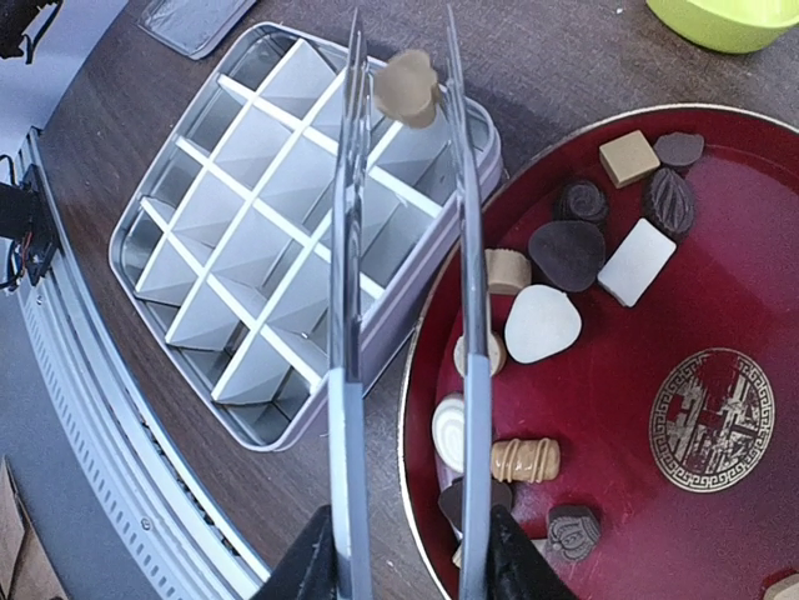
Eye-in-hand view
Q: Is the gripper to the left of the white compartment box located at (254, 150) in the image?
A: No.
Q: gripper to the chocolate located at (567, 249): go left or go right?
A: Should be right.
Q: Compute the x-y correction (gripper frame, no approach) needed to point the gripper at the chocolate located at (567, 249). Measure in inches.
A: Go 2.7 inches right and 1.4 inches up.
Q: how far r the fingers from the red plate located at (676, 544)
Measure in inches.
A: I estimate 6.3 inches.
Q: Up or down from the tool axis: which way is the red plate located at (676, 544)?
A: It's down in the gripper's frame.
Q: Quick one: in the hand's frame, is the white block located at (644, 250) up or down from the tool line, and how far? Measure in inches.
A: The gripper should go 1.5 inches up.
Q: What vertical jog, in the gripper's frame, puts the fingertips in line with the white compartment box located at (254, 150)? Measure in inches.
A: Go 2.9 inches up.
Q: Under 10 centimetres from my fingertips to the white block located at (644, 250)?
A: No.
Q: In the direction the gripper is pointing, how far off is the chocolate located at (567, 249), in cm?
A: 10.8 centimetres more.
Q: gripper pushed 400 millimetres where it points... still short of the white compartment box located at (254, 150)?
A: No.
